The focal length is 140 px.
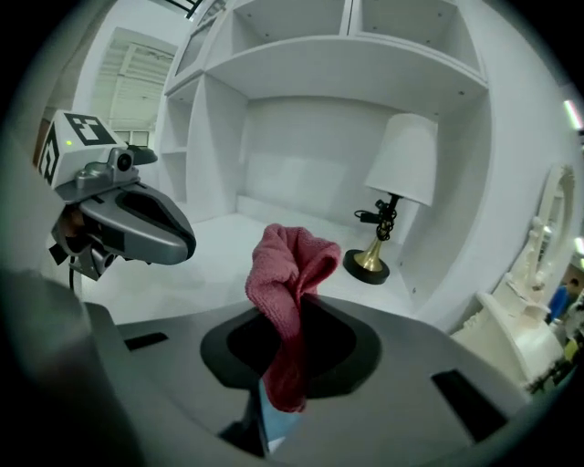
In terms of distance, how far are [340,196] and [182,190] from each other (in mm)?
690

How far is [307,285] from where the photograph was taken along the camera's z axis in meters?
0.100

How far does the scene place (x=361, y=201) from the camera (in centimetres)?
43.2

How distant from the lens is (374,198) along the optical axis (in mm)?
413

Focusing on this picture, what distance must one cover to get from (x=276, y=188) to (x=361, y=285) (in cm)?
44.5

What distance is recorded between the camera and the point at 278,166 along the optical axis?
49.7 centimetres

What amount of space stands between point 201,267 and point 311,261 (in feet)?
0.889

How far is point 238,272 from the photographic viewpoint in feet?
0.904

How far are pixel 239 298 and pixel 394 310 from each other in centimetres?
32.3

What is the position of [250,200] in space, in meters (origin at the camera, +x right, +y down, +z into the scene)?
(-0.185, -0.123, 0.544)

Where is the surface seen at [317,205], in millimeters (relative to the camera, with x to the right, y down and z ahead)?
(80, -89, 492)

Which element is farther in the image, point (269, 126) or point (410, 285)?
point (269, 126)

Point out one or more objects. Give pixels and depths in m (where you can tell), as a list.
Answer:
- cloth (290,275): 0.094 m
- notebook (272,422)

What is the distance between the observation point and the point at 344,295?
10.53 inches

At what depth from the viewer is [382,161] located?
0.761ft

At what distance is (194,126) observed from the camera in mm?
299

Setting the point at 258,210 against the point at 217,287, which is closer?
the point at 217,287

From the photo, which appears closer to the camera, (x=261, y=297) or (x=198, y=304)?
(x=261, y=297)
